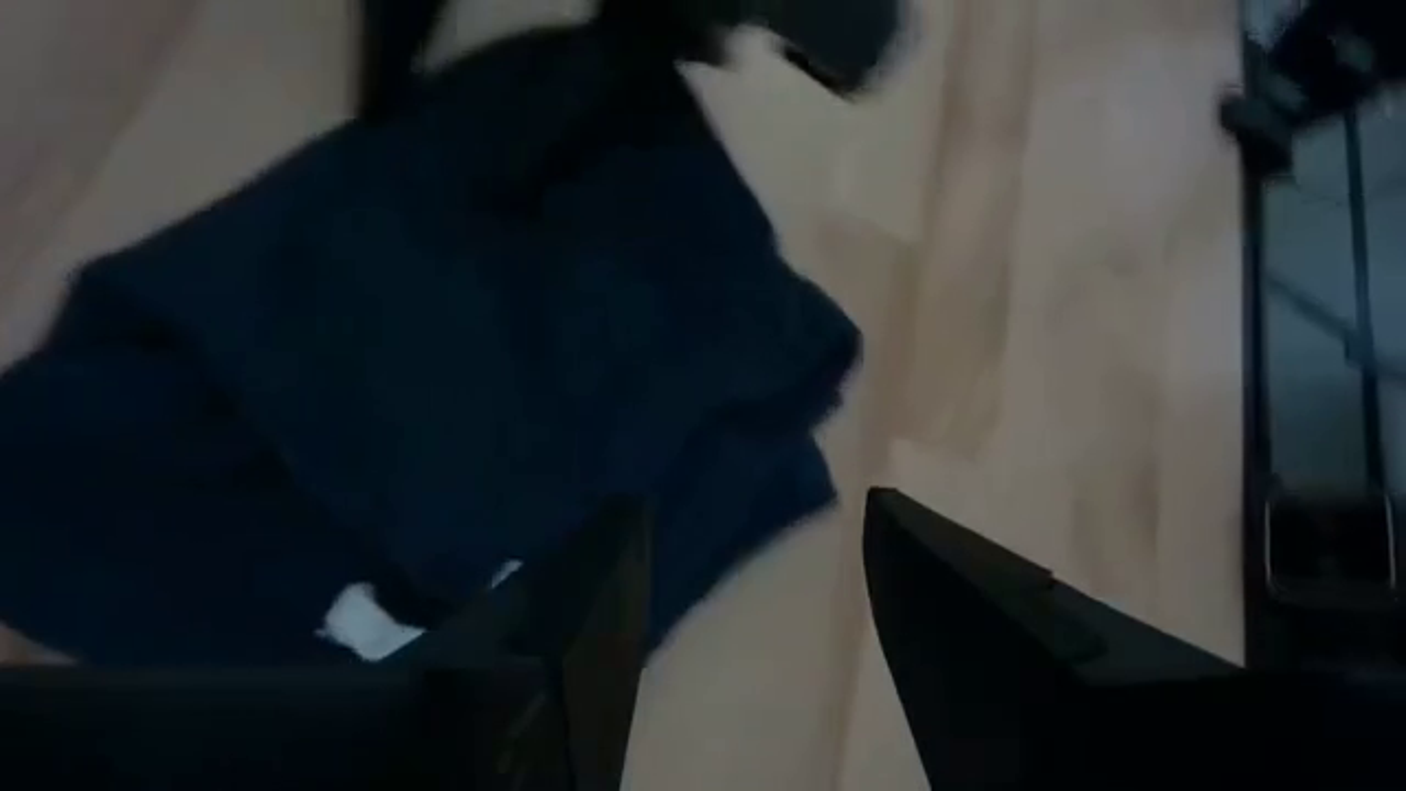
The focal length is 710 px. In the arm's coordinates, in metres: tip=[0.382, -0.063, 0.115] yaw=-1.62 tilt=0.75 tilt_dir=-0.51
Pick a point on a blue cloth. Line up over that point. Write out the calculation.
Blue cloth: at (431, 348)
Where the gripper would land: (598, 577)
Offset right in the image ≈ -0.053 m
Offset up in the image ≈ 0.057 m
Image right, in the arm's axes = (cos(yaw), sin(yaw)) = (cos(-1.62), sin(-1.62)) = (-0.049, -0.999)
Image up, in the arm's axes = (-sin(yaw), cos(yaw)) = (0.999, -0.049)
Move = offset right * image right + offset up * image up = -0.053 * (-0.049, -0.999) + 0.057 * (0.999, -0.049) = (0.060, 0.050) m
Goal = tip + move = (0.382, -0.063) + (0.060, 0.050) = (0.442, -0.013) m
Distance to move = sqrt(0.060^2 + 0.050^2) = 0.078 m
Lined up before the move (within 0.02 m)? 0.078 >= 0.02, so no
